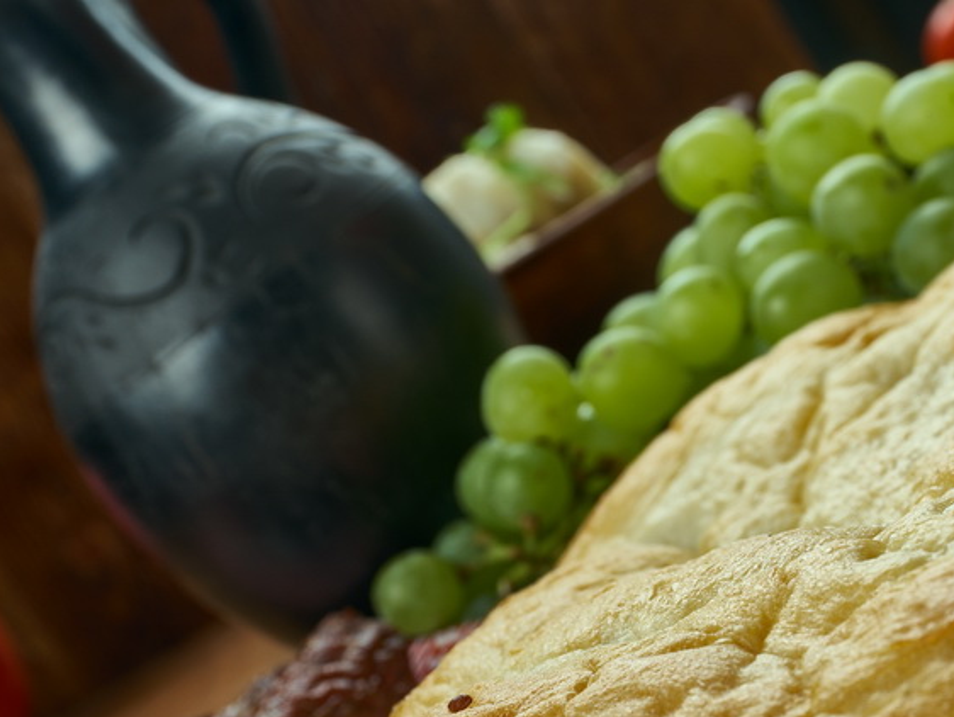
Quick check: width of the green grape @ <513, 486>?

Close to 1.9 cm.

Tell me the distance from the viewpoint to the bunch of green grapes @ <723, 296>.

43.7 cm from the camera.

